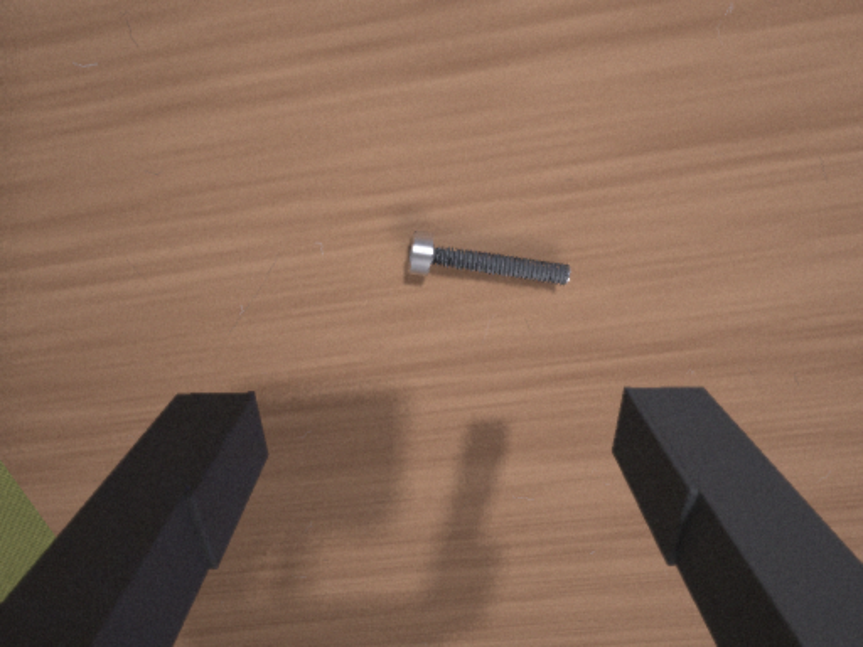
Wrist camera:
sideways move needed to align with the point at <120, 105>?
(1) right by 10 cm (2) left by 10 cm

(2)

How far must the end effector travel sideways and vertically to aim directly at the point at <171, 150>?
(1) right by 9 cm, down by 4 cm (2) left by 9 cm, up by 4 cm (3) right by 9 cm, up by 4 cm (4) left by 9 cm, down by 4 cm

(2)

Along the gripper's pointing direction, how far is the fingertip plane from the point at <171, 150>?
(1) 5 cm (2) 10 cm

(2)

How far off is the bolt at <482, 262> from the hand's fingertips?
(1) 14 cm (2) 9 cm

(2)

